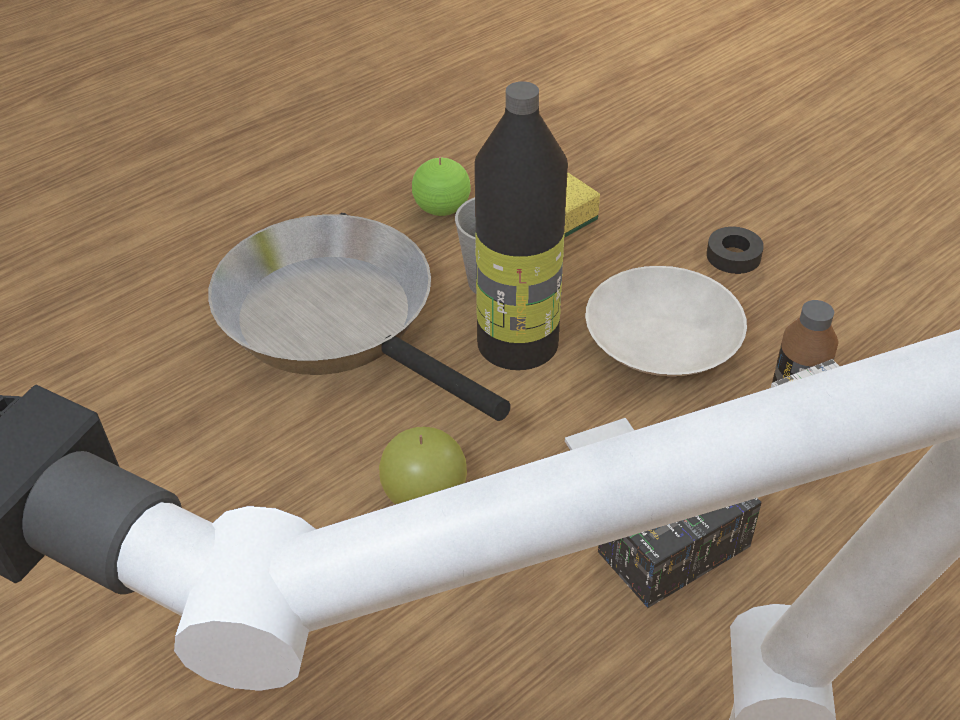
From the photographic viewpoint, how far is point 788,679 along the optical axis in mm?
751

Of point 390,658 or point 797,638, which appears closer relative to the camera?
point 797,638

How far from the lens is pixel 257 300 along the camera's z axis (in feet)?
4.326

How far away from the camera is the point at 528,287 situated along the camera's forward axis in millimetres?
1162

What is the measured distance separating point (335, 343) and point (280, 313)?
81 millimetres

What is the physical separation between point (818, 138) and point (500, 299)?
1.971 feet

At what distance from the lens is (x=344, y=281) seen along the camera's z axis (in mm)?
1340

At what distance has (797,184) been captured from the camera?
4.820 feet

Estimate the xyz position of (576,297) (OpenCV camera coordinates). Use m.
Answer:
(0.108, -0.070, 1.323)

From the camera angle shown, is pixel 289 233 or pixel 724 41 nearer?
pixel 289 233

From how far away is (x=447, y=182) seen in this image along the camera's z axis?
54.51 inches

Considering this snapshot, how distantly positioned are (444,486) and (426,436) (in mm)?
49

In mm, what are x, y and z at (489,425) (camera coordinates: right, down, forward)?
(10, 66, 1187)

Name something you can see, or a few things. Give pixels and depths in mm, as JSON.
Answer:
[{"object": "pan", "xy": [332, 301], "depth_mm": 1316}, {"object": "bottle", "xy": [519, 235], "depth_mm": 1115}]

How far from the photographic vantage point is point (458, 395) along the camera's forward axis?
114.0 centimetres

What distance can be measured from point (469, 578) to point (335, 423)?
0.625 meters

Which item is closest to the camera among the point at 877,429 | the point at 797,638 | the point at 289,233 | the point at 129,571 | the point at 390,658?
the point at 877,429

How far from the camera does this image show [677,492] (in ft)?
1.836
